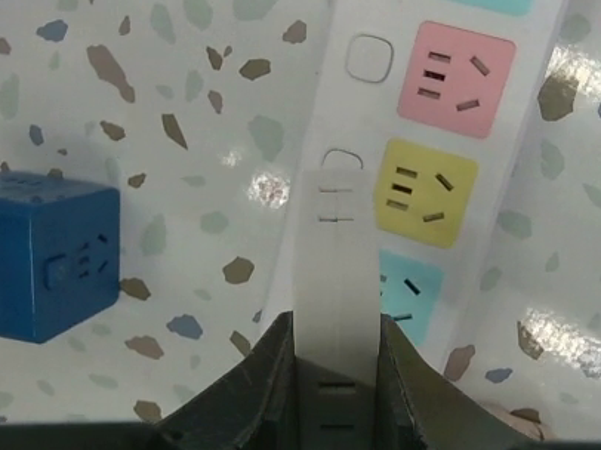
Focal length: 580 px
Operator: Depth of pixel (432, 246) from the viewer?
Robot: ~21.6cm
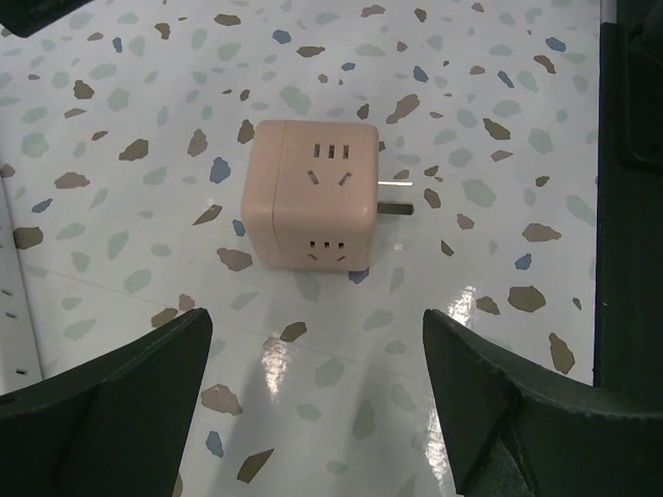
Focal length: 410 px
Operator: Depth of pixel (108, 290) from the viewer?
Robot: ~21.0cm
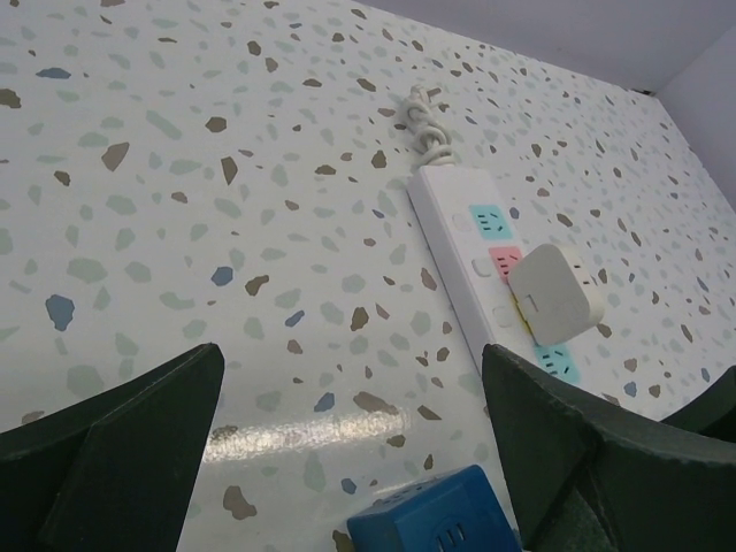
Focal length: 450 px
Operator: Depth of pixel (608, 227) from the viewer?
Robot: ~51.2cm
